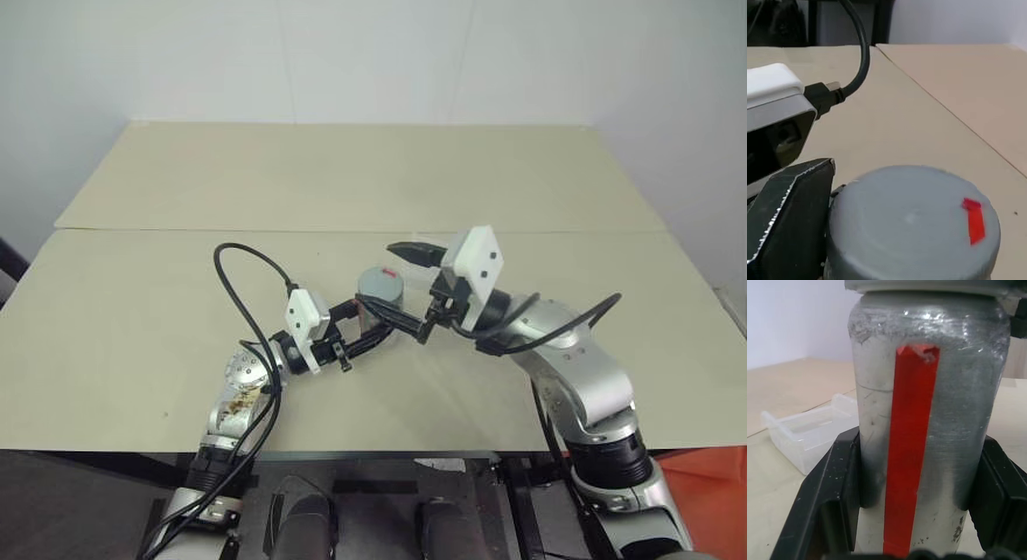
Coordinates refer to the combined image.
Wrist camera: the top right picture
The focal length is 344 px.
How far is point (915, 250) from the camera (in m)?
0.08
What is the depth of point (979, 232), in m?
0.09
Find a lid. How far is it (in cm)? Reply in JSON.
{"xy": [912, 226], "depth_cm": 8.2}
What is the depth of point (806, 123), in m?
0.15
